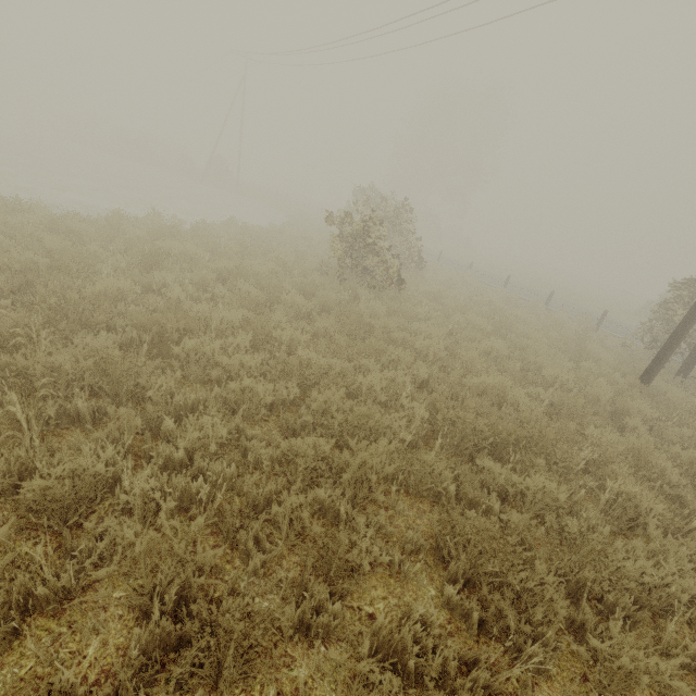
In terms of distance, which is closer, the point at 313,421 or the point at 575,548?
the point at 575,548

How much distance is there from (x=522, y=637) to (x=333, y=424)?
8.21 ft

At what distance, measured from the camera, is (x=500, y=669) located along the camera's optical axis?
2436 mm

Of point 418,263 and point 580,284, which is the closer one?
point 418,263

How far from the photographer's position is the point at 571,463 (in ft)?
15.2

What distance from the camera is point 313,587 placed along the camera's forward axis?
2.54 m

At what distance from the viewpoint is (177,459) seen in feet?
10.8

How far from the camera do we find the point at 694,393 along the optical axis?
10469 millimetres

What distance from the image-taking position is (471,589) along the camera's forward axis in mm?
3174

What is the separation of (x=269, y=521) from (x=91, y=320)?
400 centimetres

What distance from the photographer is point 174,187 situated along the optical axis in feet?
93.0

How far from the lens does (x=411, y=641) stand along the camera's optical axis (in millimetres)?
2314

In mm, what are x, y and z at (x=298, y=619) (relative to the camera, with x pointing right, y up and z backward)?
(-349, -1913, -2453)

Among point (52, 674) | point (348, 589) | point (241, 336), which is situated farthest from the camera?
point (241, 336)

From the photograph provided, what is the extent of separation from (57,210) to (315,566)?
47.4 ft

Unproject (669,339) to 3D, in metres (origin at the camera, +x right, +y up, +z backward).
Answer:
(7.98, 0.20, -8.64)

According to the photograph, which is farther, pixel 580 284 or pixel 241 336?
pixel 580 284

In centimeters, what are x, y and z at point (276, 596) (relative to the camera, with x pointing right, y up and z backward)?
(-55, -193, -270)

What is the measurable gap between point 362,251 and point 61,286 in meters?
7.90

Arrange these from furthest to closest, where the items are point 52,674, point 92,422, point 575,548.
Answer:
point 92,422
point 575,548
point 52,674
